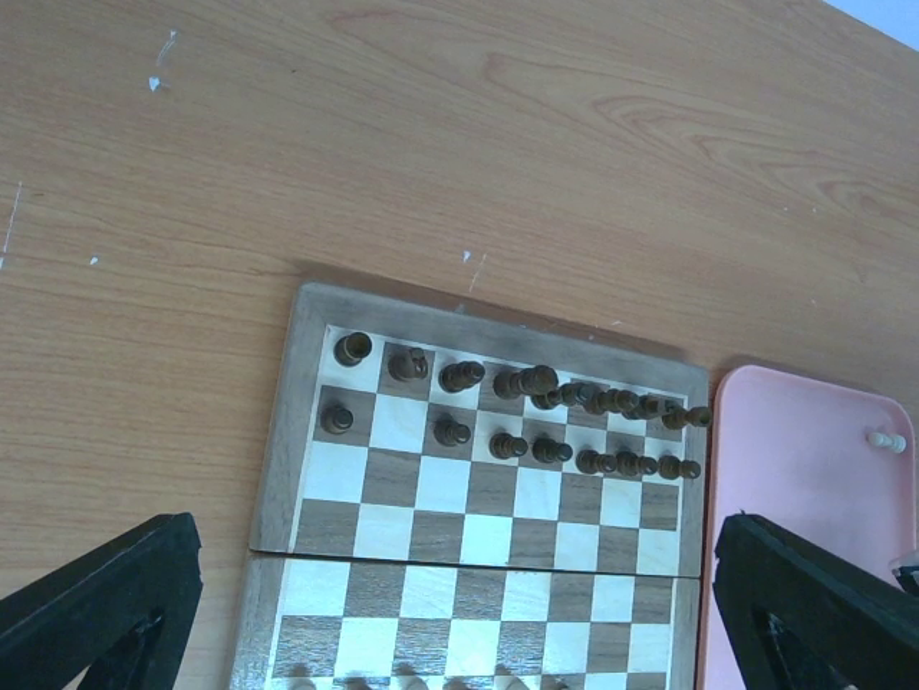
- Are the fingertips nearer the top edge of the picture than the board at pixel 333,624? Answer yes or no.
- Yes
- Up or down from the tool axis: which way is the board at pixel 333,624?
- Down
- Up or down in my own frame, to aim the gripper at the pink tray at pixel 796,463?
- Down
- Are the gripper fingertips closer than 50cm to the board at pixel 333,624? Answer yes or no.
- Yes
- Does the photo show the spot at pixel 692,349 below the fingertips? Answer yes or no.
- No
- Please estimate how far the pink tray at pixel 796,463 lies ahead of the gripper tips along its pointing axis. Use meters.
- About 0.29m
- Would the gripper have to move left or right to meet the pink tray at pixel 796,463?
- Right
